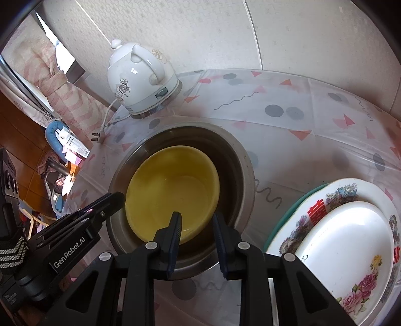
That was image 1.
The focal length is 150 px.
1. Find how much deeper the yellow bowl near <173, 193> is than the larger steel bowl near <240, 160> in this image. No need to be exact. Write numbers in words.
five centimetres
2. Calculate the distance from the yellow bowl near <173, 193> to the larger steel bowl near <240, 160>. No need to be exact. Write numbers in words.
nine centimetres
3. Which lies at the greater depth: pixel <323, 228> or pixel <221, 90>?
pixel <221, 90>
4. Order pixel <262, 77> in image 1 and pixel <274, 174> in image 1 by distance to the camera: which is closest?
pixel <274, 174> in image 1
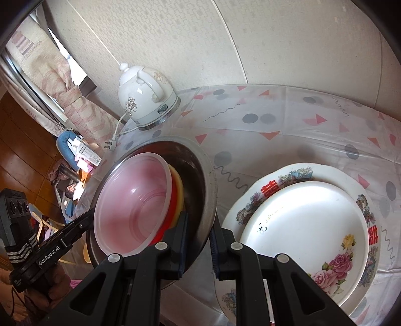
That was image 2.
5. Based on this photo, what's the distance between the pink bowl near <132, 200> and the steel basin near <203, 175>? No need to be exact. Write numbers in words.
eleven centimetres
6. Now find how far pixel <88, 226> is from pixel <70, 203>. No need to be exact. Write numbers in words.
one hundred forty-two centimetres
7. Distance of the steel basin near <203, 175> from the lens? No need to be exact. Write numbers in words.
twelve centimetres
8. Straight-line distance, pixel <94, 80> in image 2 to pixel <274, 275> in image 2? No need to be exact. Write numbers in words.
eighty-three centimetres
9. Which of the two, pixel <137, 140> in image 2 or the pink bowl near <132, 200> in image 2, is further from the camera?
pixel <137, 140> in image 2
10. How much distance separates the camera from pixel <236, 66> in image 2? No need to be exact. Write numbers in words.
thirty-one centimetres
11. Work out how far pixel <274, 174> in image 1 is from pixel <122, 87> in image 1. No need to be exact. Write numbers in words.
thirty-one centimetres
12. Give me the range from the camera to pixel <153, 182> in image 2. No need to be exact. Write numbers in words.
eighteen centimetres
